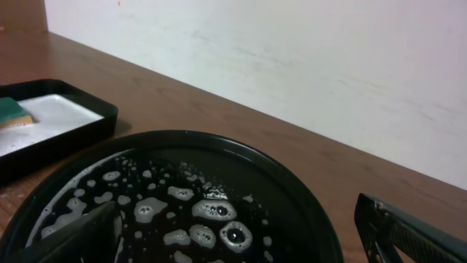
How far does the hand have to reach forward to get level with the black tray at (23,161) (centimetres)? approx. 17.6 cm
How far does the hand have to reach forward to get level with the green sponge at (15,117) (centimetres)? approx. 25.8 cm
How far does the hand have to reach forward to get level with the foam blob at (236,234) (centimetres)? approx. 13.9 cm
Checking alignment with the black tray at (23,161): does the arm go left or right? left
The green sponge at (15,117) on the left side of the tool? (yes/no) yes
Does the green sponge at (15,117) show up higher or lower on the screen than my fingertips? higher
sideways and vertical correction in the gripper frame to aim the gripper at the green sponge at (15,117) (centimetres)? left 32.9 cm and down 5.8 cm
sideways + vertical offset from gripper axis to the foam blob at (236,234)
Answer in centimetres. right 0.5 cm and down 16.6 cm
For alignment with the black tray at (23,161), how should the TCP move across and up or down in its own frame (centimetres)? left 26.0 cm and down 8.5 cm
